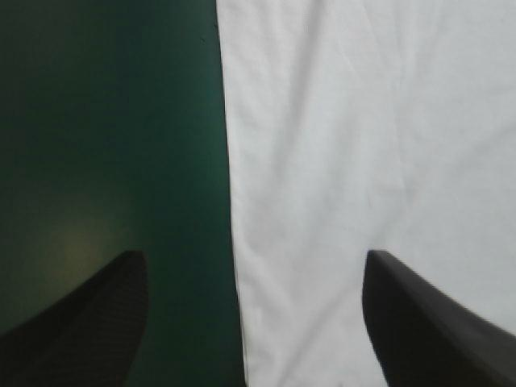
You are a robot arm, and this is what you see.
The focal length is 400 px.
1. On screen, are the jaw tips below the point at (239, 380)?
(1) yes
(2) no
(2)
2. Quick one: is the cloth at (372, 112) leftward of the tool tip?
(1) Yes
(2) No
(2)
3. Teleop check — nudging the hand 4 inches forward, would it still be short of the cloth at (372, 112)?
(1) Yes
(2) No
(1)
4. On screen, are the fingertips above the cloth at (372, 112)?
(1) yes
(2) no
(2)
